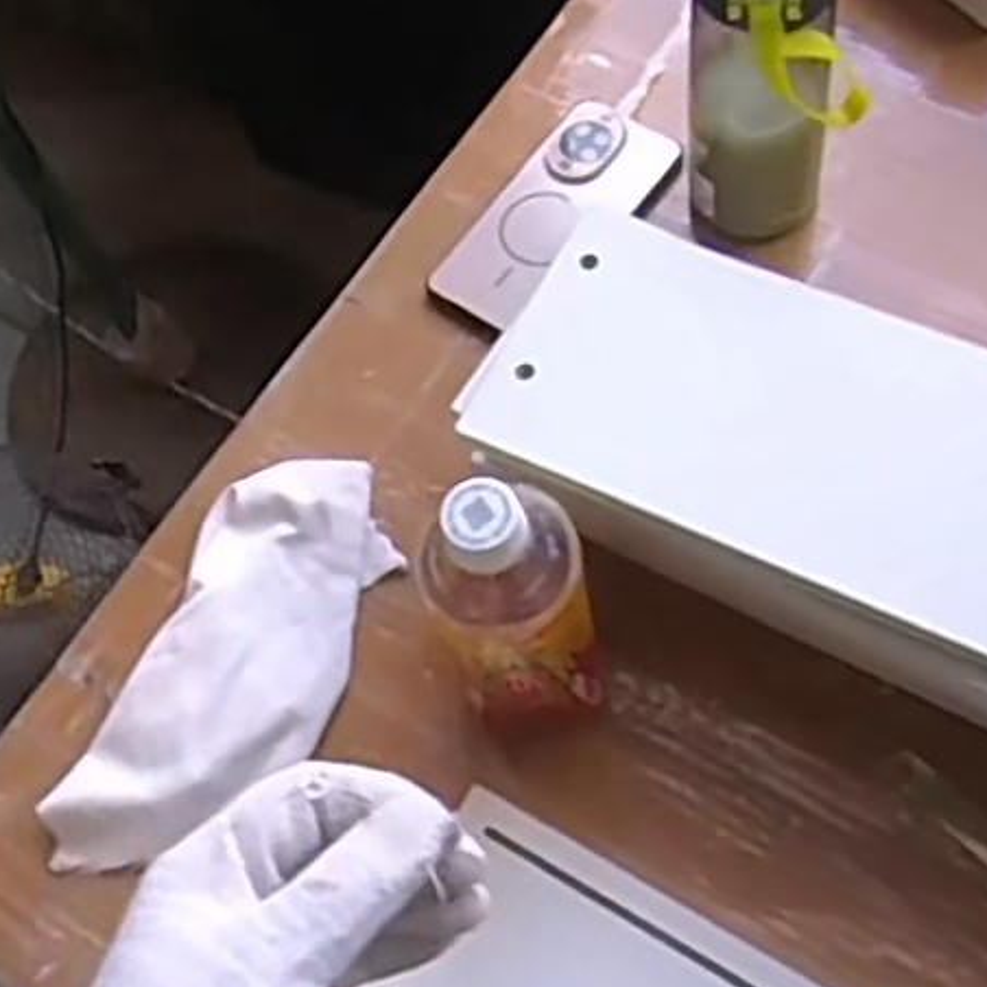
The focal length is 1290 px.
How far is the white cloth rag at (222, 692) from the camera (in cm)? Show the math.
Opposite edges: (357, 460), (120, 870)
Actual span ≈ 23.1 cm
Span in the image = √((357 - 120)² + (870 - 460)²) = 474 px
Depth = focal length × actual span / span in the image = 1290 × 23.1 / 474 = 62.9 cm
